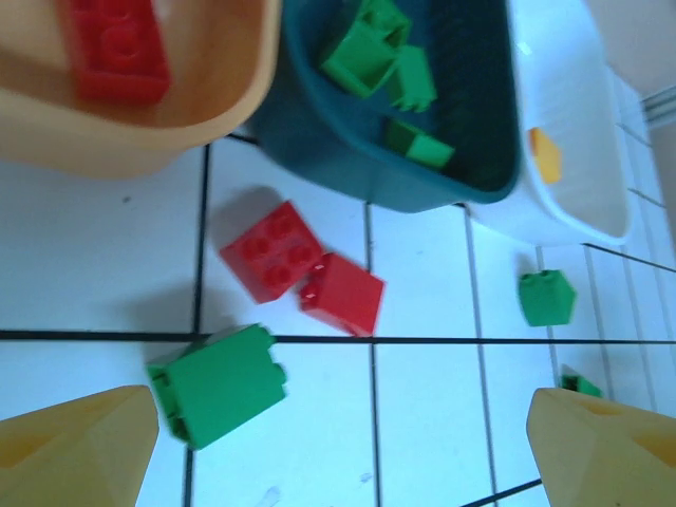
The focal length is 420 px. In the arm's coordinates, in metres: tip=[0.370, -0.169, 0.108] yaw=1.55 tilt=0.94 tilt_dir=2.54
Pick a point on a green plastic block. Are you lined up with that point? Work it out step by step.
Green plastic block: pixel (226, 380)
Where the gripper would land, going straight down: (219, 396)
Offset right in the image ≈ 0.003 m
Offset up in the image ≈ 0.005 m
Image right, in the arm's axes = (cos(yaw), sin(yaw)) = (cos(1.55), sin(1.55)) = (0.021, 1.000)
Image up, in the arm's axes = (-sin(yaw), cos(yaw)) = (-1.000, 0.021)
Move = offset right · image right + offset up · image up = 0.003 · (0.021, 1.000) + 0.005 · (-1.000, 0.021) = (-0.005, 0.003) m
Target = tip + move = (0.370, -0.169) + (-0.005, 0.003) = (0.365, -0.166) m
Length of the move = √((-0.005)² + 0.003²) = 0.006 m
Lined up (within 0.02 m)? 0.006 < 0.02, so yes
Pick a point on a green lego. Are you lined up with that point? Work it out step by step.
Green lego: pixel (405, 137)
Where the gripper would land, going straight down: (219, 396)
Offset right in the image ≈ 0.107 m
Offset up in the image ≈ 0.147 m
Image right, in the arm's axes = (cos(yaw), sin(yaw)) = (cos(1.55), sin(1.55)) = (0.021, 1.000)
Image up, in the arm's axes = (-sin(yaw), cos(yaw)) = (-1.000, 0.021)
Move = offset right · image right + offset up · image up = 0.107 · (0.021, 1.000) + 0.147 · (-1.000, 0.021) = (-0.145, 0.110) m
Target = tip + move = (0.370, -0.169) + (-0.145, 0.110) = (0.225, -0.059) m
Length of the move = √((-0.145)² + 0.110²) = 0.182 m
Lined up (within 0.02 m)? 0.182 ≥ 0.02, so no
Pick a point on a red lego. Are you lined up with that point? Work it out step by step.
Red lego: pixel (278, 250)
Where the gripper would land, going straight down: (219, 396)
Offset right in the image ≈ 0.028 m
Offset up in the image ≈ 0.063 m
Image right, in the arm's axes = (cos(yaw), sin(yaw)) = (cos(1.55), sin(1.55)) = (0.021, 1.000)
Image up, in the arm's axes = (-sin(yaw), cos(yaw)) = (-1.000, 0.021)
Move = offset right · image right + offset up · image up = 0.028 · (0.021, 1.000) + 0.063 · (-1.000, 0.021) = (-0.062, 0.029) m
Target = tip + move = (0.370, -0.169) + (-0.062, 0.029) = (0.308, -0.140) m
Length of the move = √((-0.062)² + 0.029²) = 0.068 m
Lined up (within 0.02 m)? 0.068 ≥ 0.02, so no
